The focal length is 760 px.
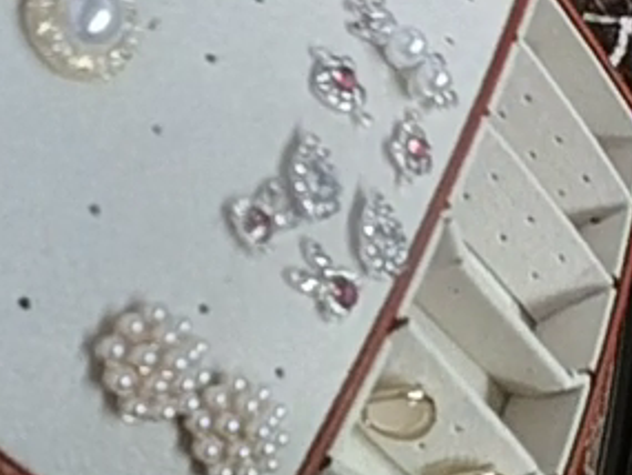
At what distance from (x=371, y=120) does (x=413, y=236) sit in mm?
19

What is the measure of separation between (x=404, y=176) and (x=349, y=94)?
0.016 meters

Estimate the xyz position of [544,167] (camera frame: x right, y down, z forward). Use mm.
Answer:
(48, -14, 155)

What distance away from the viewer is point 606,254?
15.7cm

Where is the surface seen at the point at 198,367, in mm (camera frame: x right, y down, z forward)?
(-14, 16, 93)

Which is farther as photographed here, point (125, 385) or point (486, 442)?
point (486, 442)

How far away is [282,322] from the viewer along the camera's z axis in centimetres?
10.2

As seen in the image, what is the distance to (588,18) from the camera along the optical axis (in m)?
0.228

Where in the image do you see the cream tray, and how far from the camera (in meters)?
(165,165), 0.095 meters

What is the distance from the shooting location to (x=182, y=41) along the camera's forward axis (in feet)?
0.324

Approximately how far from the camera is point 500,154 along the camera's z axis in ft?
0.453

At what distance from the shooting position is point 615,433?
19.8 centimetres

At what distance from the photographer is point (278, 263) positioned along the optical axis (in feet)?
0.338

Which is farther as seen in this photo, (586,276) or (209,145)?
(586,276)

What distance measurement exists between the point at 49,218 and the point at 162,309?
0.018 m

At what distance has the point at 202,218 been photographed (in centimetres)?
9.7

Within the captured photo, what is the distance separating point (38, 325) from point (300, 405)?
0.038 metres

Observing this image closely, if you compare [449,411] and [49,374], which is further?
[449,411]
